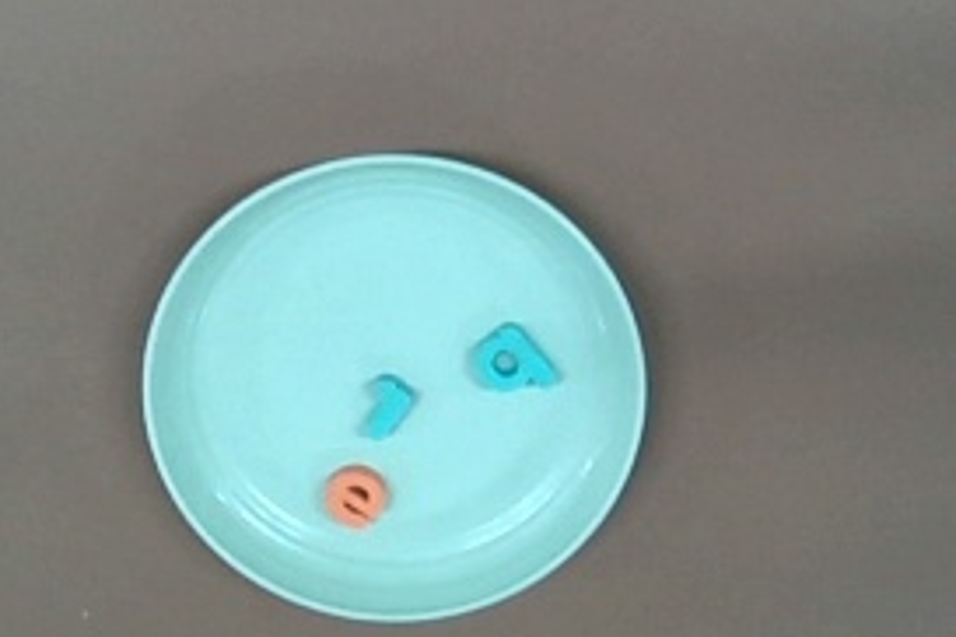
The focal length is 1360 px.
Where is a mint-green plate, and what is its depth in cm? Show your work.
Location: (362, 267)
Edges: (224, 216), (565, 558)
Apparent span = √((565 − 224)² + (558 − 216)²) = 483 px
Physical span ≈ 19.8 cm
Depth = focal length × physical span / apparent span = 1360 × 19.8 / 483 = 55.8 cm
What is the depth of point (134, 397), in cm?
56.3
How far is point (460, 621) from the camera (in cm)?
59.1
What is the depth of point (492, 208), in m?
0.53
